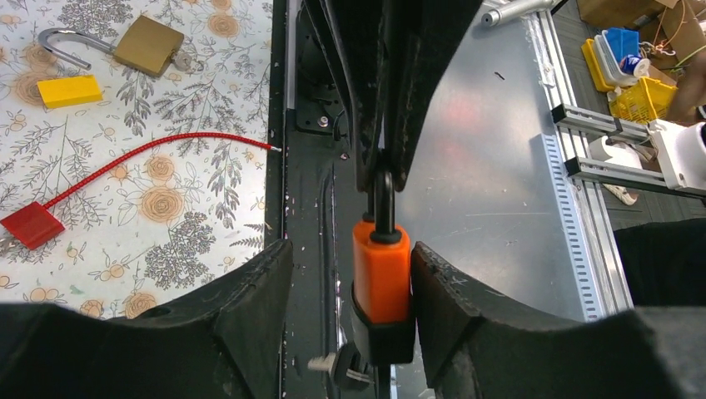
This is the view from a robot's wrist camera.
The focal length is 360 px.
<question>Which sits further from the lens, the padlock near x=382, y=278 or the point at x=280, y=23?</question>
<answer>I think the point at x=280, y=23.</answer>
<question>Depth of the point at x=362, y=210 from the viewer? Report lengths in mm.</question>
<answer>Close to 461 millimetres.</answer>
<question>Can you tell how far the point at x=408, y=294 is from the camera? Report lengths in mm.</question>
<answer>It's roughly 119 millimetres from the lens.</answer>
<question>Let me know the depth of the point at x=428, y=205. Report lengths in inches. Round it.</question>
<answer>I'd estimate 20 inches.</answer>
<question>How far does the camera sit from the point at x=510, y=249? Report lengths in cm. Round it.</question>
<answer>54 centimetres from the camera.</answer>
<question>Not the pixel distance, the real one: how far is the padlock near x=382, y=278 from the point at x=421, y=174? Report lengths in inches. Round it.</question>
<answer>Roughly 16 inches.</answer>
